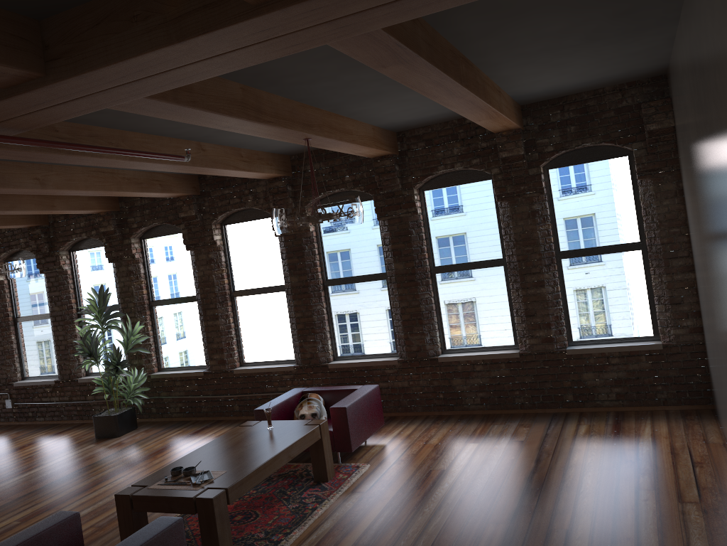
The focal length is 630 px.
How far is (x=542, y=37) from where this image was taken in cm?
444

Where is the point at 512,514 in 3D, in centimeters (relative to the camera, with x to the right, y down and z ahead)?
(110, 199, 464)

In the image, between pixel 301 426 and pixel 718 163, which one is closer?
pixel 718 163

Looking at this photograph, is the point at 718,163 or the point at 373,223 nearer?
the point at 718,163

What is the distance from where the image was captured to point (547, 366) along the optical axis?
6957mm

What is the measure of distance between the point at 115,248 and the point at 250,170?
332cm

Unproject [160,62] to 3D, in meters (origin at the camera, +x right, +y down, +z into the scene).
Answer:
(-0.94, -0.84, 2.92)

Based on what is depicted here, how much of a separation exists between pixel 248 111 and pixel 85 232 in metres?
6.03

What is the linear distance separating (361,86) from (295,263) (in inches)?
139

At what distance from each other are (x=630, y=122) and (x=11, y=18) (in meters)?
5.64

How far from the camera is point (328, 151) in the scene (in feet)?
25.7

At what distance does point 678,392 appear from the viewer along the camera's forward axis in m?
6.44

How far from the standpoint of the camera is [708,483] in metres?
4.70

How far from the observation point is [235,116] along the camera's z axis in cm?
441

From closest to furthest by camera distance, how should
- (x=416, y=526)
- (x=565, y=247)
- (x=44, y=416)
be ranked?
1. (x=416, y=526)
2. (x=565, y=247)
3. (x=44, y=416)

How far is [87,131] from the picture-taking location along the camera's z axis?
5069 mm

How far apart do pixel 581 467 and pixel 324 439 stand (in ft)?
7.42

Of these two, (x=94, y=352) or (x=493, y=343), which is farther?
(x=94, y=352)

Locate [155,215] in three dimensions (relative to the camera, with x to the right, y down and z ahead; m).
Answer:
(-2.96, -0.41, 8.96)

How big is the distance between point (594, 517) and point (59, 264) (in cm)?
845

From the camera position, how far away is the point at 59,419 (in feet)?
32.8

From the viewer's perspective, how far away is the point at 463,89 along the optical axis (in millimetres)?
4514

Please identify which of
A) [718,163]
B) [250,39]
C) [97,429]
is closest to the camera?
[250,39]
